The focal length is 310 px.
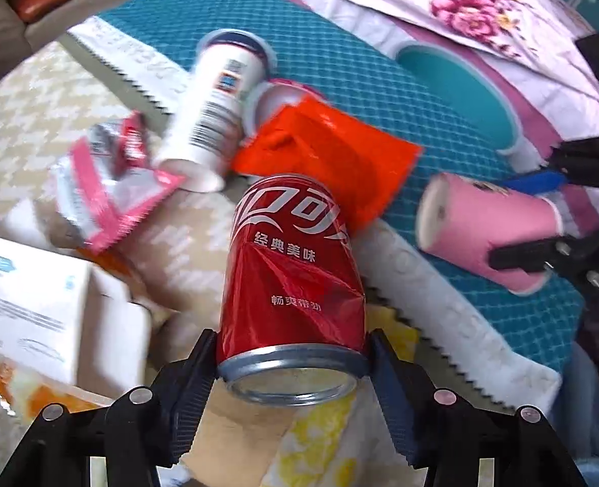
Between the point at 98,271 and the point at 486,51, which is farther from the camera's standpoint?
the point at 486,51

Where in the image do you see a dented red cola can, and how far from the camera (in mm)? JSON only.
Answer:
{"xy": [295, 275], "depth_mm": 103}

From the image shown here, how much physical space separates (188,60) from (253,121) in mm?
132

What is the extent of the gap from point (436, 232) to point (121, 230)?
17.9cm

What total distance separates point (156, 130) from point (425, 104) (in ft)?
0.785

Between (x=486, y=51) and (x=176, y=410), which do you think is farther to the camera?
(x=486, y=51)

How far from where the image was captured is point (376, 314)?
0.521 feet

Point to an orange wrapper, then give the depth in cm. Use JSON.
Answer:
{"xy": [330, 152], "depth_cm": 17.2}

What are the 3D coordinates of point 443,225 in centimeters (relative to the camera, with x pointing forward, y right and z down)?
(16.6, 8.3, -1.1)

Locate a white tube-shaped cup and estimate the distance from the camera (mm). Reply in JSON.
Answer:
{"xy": [213, 112], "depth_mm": 165}

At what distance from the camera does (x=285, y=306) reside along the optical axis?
0.310 ft

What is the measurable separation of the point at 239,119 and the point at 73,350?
15.5cm

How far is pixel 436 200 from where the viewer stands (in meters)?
0.175

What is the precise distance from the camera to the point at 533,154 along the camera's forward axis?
441mm

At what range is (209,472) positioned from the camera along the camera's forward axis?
116 millimetres

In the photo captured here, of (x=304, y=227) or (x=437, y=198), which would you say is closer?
(x=304, y=227)

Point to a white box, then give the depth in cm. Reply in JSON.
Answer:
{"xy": [25, 295], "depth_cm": 10.7}

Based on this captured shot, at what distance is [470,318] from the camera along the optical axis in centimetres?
19.1

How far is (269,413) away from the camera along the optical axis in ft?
0.398

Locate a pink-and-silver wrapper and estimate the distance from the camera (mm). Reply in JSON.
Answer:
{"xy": [112, 183], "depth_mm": 145}

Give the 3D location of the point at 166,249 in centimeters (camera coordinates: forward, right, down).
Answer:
(17.6, -8.0, 0.3)

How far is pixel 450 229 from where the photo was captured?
165mm
